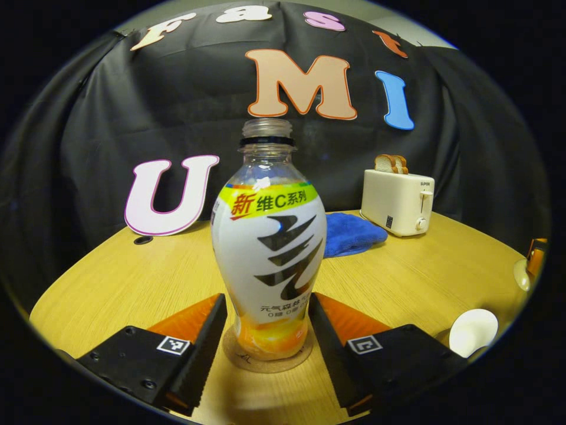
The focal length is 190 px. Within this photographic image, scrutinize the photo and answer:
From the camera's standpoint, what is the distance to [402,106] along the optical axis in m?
0.575

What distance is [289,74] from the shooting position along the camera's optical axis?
49.6cm

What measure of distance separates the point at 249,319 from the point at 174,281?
0.709 feet

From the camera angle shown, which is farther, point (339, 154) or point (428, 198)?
point (339, 154)

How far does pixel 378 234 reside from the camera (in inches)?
14.17

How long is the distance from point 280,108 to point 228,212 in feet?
1.960

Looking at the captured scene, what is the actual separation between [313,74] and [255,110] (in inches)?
11.14

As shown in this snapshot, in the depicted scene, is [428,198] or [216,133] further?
[216,133]

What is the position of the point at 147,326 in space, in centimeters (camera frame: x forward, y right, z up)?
(14.6, -16.4, -16.1)

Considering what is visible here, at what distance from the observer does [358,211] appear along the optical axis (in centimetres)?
66.3

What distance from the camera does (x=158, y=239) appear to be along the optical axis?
0.398 meters

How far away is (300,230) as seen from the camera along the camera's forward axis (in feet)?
0.267

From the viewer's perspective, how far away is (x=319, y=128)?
58.5 centimetres

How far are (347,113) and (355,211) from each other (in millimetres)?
416

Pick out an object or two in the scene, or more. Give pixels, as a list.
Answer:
- uncapped water bottle (269,236)
- round cork coaster (269,366)

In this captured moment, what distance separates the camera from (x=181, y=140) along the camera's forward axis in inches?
20.12

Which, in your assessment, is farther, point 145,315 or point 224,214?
point 145,315

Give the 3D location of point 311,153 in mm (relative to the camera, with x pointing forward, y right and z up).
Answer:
(608, 97, 225)
